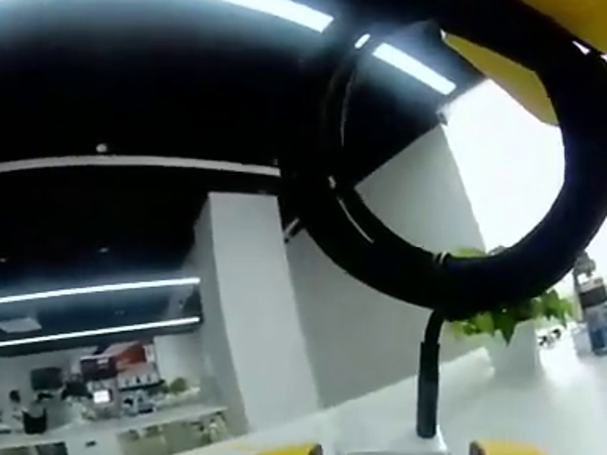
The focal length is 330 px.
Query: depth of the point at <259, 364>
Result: ~2.86 meters.
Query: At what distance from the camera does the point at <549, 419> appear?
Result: ~0.30 meters.
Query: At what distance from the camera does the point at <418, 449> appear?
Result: ~0.08 meters.
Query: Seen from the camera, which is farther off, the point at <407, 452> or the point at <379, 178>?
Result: The point at <379, 178>.
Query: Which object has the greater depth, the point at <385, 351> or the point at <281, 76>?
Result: The point at <385, 351>.
